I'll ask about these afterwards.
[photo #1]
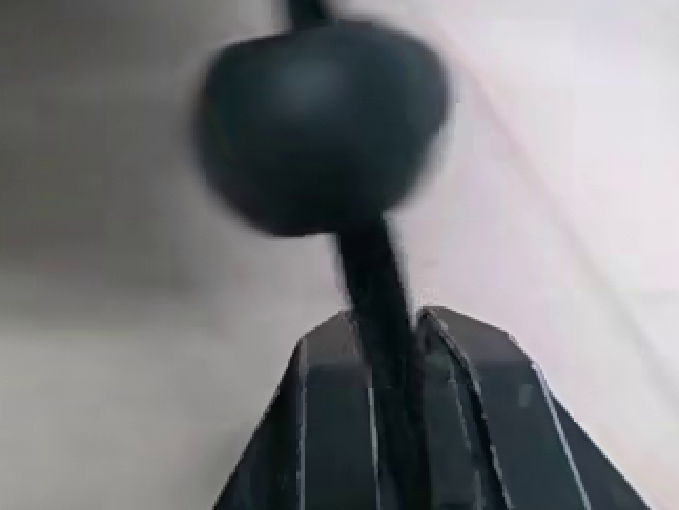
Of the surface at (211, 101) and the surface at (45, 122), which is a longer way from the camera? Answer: The surface at (45, 122) is more distant.
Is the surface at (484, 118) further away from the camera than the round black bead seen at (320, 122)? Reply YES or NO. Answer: YES.
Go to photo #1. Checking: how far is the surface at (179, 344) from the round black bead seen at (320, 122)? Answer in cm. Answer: Just about 3.9cm.
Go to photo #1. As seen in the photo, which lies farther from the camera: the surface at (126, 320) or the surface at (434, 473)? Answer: The surface at (126, 320) is further.
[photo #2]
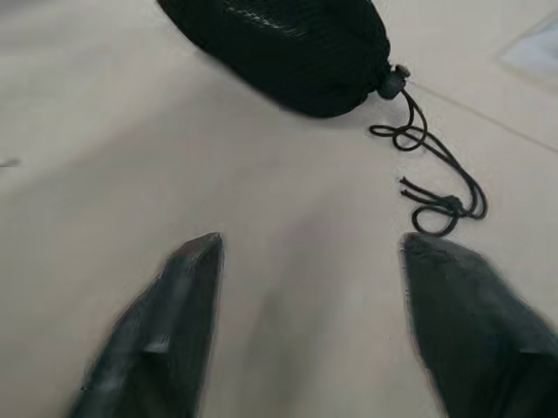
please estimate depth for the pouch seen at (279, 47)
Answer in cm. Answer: It's about 19.1cm away.
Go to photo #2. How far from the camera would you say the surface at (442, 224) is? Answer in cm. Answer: Somewhere near 17.5cm.
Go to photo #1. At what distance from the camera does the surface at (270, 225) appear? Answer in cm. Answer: 7.5cm.
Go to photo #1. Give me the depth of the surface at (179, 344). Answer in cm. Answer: I'd say 10.1cm.
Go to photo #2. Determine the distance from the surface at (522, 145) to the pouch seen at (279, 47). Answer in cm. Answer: Estimated: 16.1cm.
